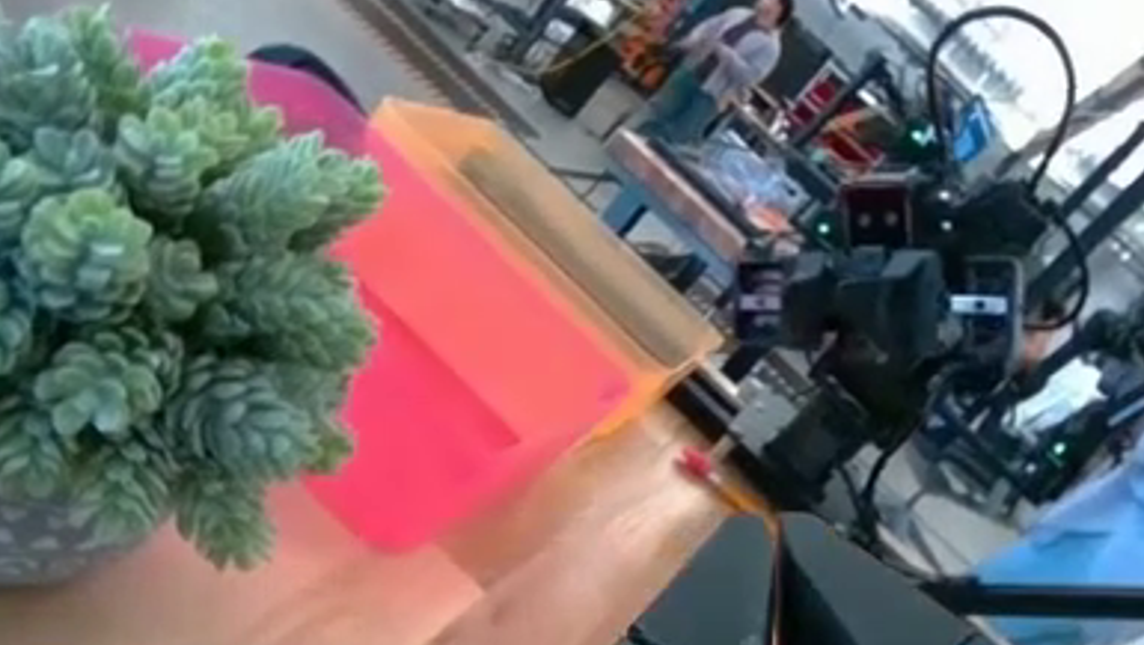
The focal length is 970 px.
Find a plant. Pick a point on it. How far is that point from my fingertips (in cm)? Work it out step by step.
Where the fingertips would meet: pixel (787, 564), depth ≈ 11.0 cm
Plant: pixel (49, 292), depth ≈ 18.1 cm
Forward = object depth - fingertip depth = 18.1 - 11.0 = 7.1 cm
Right of the fingertips ≈ -13.3 cm
Down from the fingertips ≈ -3.9 cm
Total distance = √(forward² + right² + down²) = √(7.1² + (-13.3)² + (-3.9)²) = 15.6 cm
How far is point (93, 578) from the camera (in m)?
0.277
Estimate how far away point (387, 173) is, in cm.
53.6
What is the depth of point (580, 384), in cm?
52.5
